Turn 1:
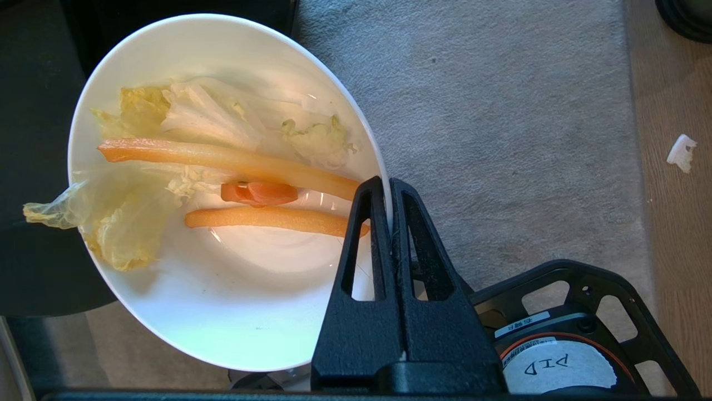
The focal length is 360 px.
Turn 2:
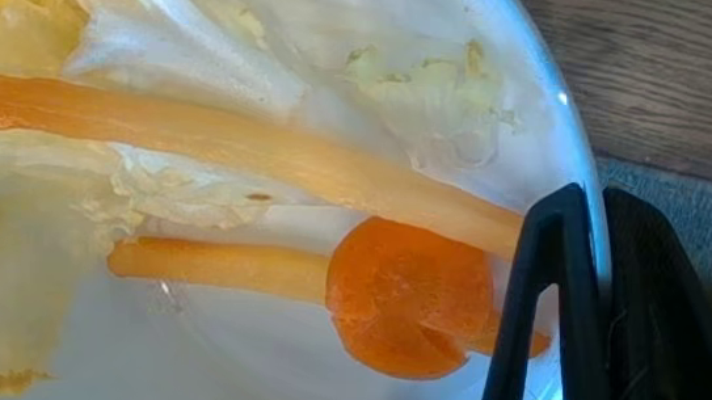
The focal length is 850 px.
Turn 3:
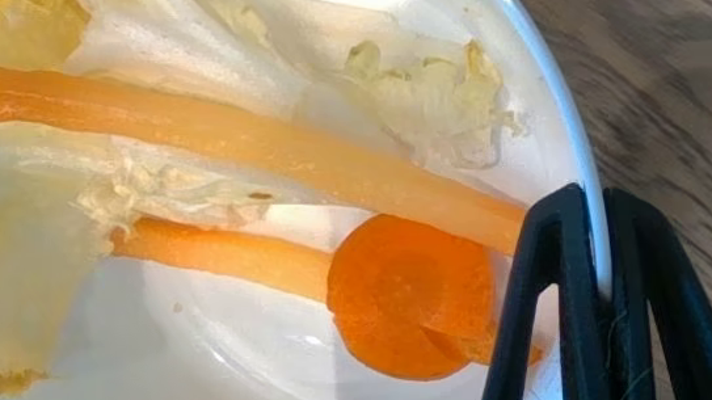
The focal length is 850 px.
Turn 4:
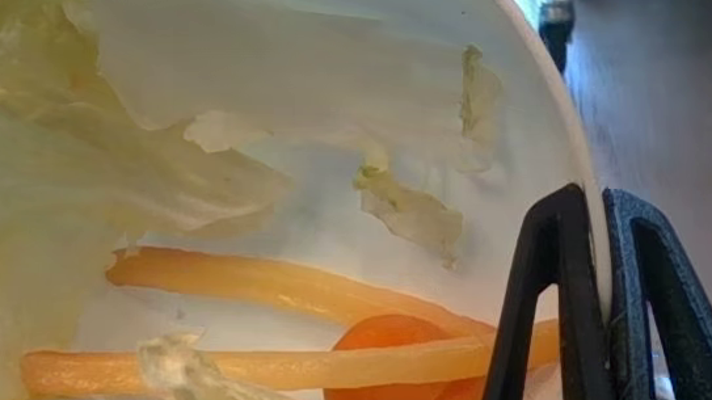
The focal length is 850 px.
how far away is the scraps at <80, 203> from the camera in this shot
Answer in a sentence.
I'd estimate 16.7 cm.
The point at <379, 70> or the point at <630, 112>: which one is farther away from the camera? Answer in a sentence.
I think the point at <630, 112>.
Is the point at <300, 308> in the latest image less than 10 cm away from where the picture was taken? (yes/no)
no
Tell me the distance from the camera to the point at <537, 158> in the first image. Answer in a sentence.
The camera is 69.7 cm from the point at <537, 158> in the first image.
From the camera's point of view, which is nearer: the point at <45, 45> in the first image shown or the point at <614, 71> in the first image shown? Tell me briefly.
Closer: the point at <45, 45> in the first image shown
